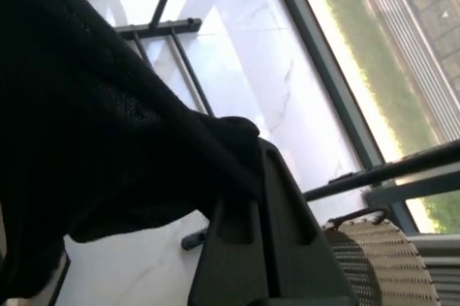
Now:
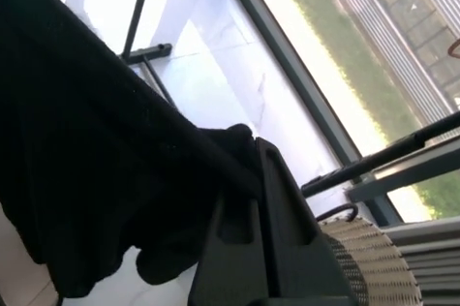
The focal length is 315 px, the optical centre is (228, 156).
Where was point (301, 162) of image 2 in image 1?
[323, 158]
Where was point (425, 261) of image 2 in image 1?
[442, 276]
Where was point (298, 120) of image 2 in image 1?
[323, 115]
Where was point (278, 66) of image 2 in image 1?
[308, 56]
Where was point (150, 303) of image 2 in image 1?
[153, 284]
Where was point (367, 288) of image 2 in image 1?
[381, 296]
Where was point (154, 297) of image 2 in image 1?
[158, 277]
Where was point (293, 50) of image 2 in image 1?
[326, 41]
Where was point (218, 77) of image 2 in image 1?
[245, 60]
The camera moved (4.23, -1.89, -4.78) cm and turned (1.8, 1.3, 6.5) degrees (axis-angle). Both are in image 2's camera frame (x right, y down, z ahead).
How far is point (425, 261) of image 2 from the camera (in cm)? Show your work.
In image 1: (442, 276)
Lens distortion: small
Without the rotation = (442, 276) rotated by (-1.8, -1.3, -6.5) degrees = (447, 261)
Shift in x = 447 - 425 = 22 px
Pixels from centre = 447 - 228 = 219 px
Depth = (focal length * move right - pixels from centre * move ahead) / shift = (315 * 4.23 - 219 * (-4.78)) / 22 = (1332.45 - (-1046.82)) / 22 = 2379.27 / 22 = 108.1 cm
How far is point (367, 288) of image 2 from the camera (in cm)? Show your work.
In image 1: (381, 296)
Lens distortion: small
Without the rotation = (381, 296) rotated by (-1.8, -1.3, -6.5) degrees = (390, 288)
Shift in x = 390 - 367 = 23 px
Pixels from centre = 390 - 228 = 162 px
Depth = (focal length * move right - pixels from centre * move ahead) / shift = (315 * 4.23 - 162 * (-4.78)) / 23 = (1332.45 - (-774.36)) / 23 = 2106.81 / 23 = 91.6 cm
